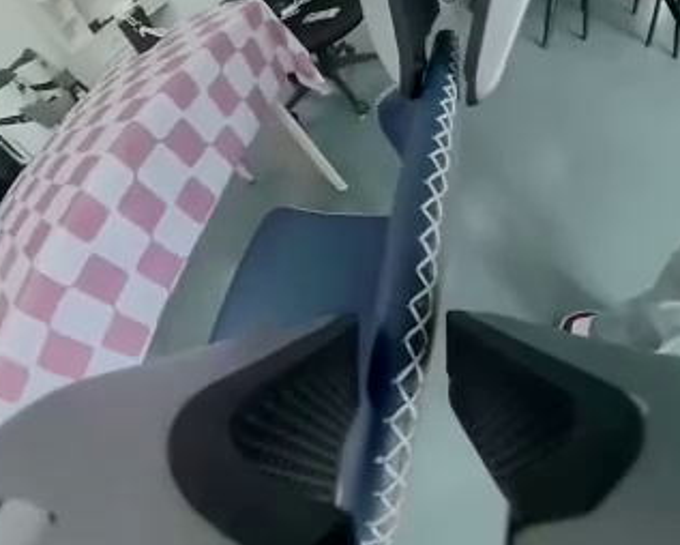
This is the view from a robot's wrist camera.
What's the range from the camera to the backrest at pixel (x=397, y=325)?
Roughly 10.7 cm.
What's the range from the camera to the surface at (x=621, y=54)?
Roughly 86.6 cm.
What's the range from the camera to the surface at (x=245, y=153)?
Roughly 154.0 cm.
What's the range from the camera to the surface at (x=509, y=157)?
Roughly 97.0 cm.
What's the range from the camera to the surface at (x=503, y=177)?
Roughly 95.8 cm.
